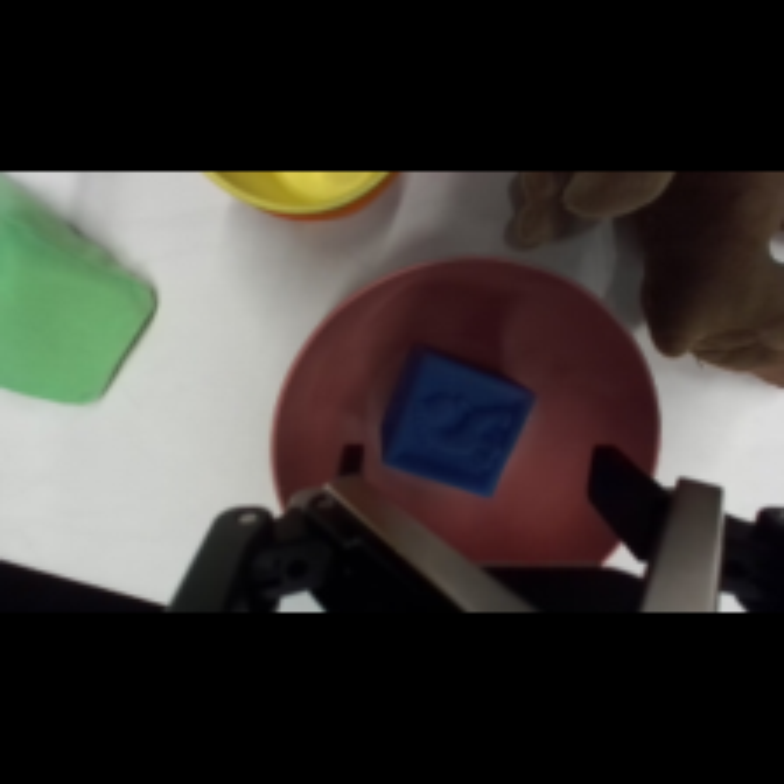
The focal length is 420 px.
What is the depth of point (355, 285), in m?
0.23
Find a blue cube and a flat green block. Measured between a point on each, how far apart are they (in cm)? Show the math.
Blue cube: at (456, 421), depth ~ 21.2 cm
Flat green block: at (68, 320), depth ~ 20.2 cm
Gap across the image ~ 19.3 cm
Depth gap = 21.2 - 20.2 = 1.0 cm
Distance = sqrt(gap across the image**2 + depth gap**2) = sqrt(19.3**2 + 1.0**2) = 19.3 cm
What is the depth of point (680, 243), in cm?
18.5
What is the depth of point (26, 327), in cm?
19.5
